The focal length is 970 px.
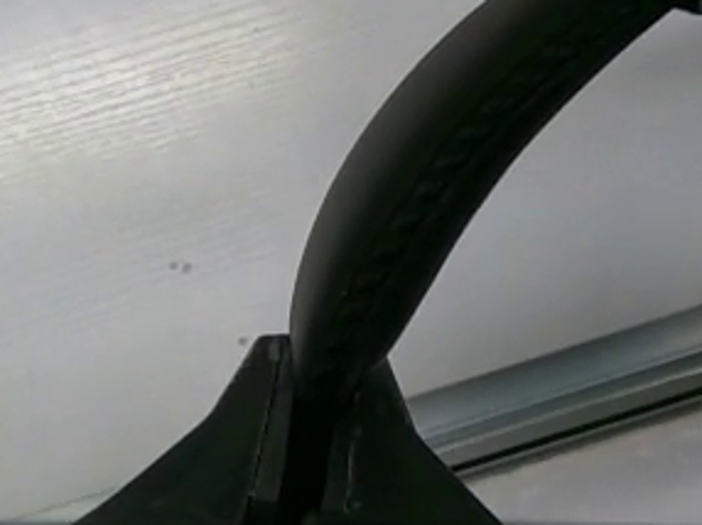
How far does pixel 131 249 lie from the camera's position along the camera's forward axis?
398 millimetres

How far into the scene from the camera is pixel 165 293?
1.318 ft

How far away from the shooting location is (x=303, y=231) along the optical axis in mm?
399

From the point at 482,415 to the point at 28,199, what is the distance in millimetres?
210

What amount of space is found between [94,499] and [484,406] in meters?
0.17

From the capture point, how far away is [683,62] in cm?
39.0

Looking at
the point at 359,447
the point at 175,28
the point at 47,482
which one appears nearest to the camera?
the point at 359,447

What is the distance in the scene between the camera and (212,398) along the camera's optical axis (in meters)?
0.41

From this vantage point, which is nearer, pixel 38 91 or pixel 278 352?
pixel 278 352

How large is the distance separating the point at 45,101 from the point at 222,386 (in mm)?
137

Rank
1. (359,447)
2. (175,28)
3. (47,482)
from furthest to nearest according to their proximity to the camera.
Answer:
(47,482) > (175,28) > (359,447)

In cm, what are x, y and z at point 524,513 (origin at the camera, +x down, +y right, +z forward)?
(10.9, 7.5, 41.6)

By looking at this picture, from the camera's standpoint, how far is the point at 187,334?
0.41 metres

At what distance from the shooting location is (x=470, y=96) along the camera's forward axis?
101 mm

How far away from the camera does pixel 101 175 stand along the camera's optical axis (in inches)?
15.45

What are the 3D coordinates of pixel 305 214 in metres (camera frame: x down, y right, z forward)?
(-0.020, -0.018, 0.398)

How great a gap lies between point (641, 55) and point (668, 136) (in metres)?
0.04

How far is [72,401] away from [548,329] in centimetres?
20.4

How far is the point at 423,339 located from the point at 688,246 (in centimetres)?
11.9

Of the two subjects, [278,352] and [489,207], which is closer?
[278,352]

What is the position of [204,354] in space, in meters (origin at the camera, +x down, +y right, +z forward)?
(0.039, -0.061, 0.407)

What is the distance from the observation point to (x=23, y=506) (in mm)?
416
